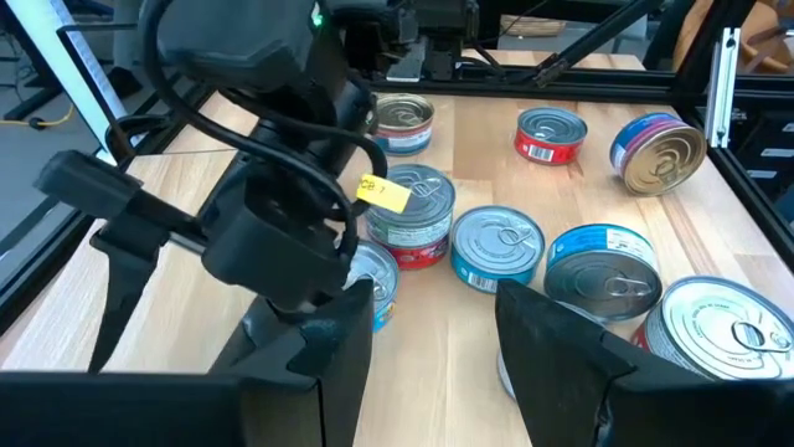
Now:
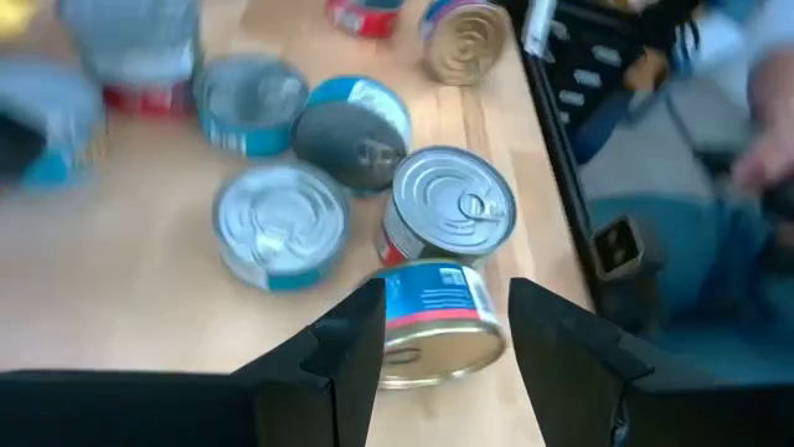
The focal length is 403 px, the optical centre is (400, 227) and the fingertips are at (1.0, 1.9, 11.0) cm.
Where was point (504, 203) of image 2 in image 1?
[783, 330]
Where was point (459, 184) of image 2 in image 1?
[727, 312]
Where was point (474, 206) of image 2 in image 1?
[752, 336]
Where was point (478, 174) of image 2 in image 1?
[744, 302]
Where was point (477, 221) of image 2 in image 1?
[760, 352]
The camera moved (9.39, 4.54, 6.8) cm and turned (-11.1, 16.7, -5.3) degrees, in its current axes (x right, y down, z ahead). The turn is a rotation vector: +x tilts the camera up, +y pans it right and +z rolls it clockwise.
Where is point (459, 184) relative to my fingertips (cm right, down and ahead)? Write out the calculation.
In image 1: (727, 312)
Lens distortion: small
Corrected for the turn = (727, 312) rotated by (11.1, -16.7, 5.3) degrees = (557, 245)
Parallax in x = 557 − 459 = 98 px
Pixels from centre = 557 − 400 = 157 px
Depth = (focal length × move right − pixels from centre × move ahead) ÷ parallax = (403 × 9.39 − 157 × 6.8) ÷ 98 = (3784.17 − 1067.6) ÷ 98 = 2716.57 ÷ 98 = 27.7 cm
Right of the camera = (x − centre x) × depth ÷ focal length = (459 − 400) × 27.7 ÷ 403 = 4.1 cm
Down from the camera = (y − centre y) × depth ÷ focal length = (184 − 227) × 27.7 ÷ 403 = -3.0 cm
Offset = (right, down, depth) − fingertips = (4.1, -3.0, 27.7) − (1.0, 1.9, 11.0) = (3.1, -4.9, 16.7) cm
Between the fingers? no
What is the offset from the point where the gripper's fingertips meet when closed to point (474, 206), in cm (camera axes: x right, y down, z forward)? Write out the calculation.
In image 1: (752, 336)
Lens distortion: small
Corrected for the turn = (752, 336) rotated by (11.1, -16.7, 5.3) degrees = (570, 265)
Parallax in x = 570 − 474 = 96 px
Pixels from centre = 570 − 400 = 170 px
Depth = (focal length × move right − pixels from centre × move ahead) ÷ parallax = (403 × 9.39 − 170 × 6.8) ÷ 96 = (3784.17 − 1156) ÷ 96 = 2628.17 ÷ 96 = 27.4 cm
Right of the camera = (x − centre x) × depth ÷ focal length = (474 − 400) × 27.4 ÷ 403 = 5.0 cm
Down from the camera = (y − centre y) × depth ÷ focal length = (206 − 227) × 27.4 ÷ 403 = -1.4 cm
Offset = (right, down, depth) − fingertips = (5.0, -1.4, 27.4) − (1.0, 1.9, 11.0) = (4.0, -3.3, 16.4) cm
Between the fingers? no
